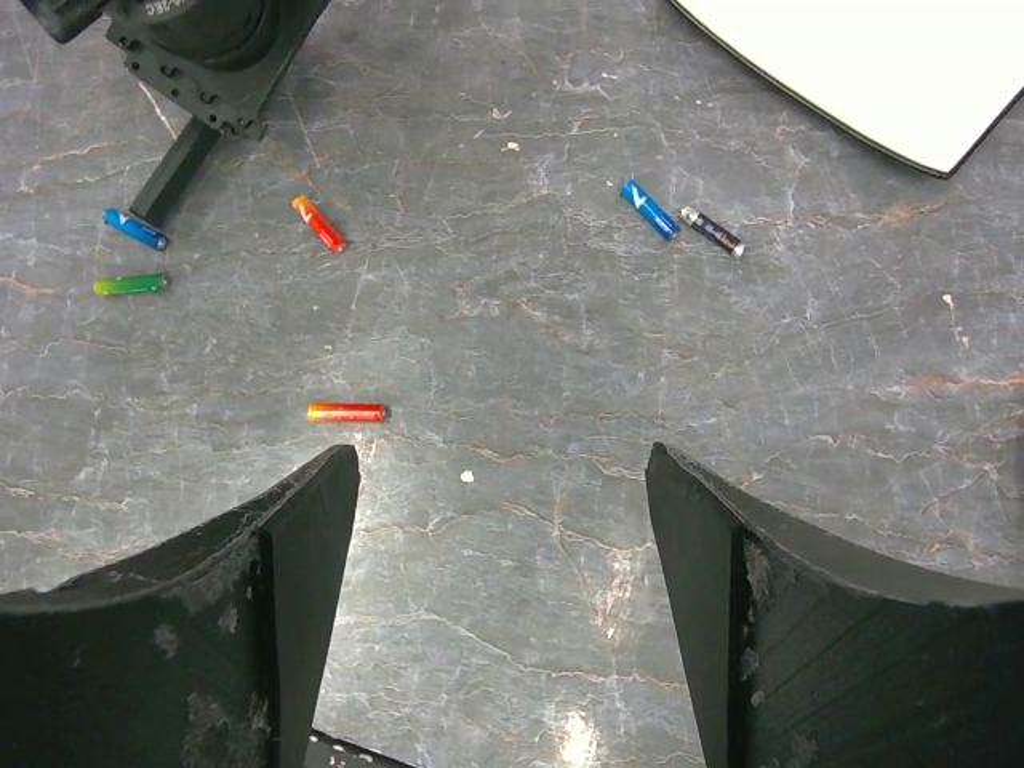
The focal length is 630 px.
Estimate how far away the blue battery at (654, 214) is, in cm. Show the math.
Actual span: about 4.2 cm
Edge pixels: (624, 184), (674, 234)
Span in pixels = sqrt((674 - 624)^2 + (234 - 184)^2) = 71 px
Distance from the camera = focal length * actual span / span in pixels = 630 * 4.2 / 71 = 37.3 cm
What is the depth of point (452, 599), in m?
0.335
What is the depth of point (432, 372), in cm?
36.0
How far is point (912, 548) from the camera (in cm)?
32.5
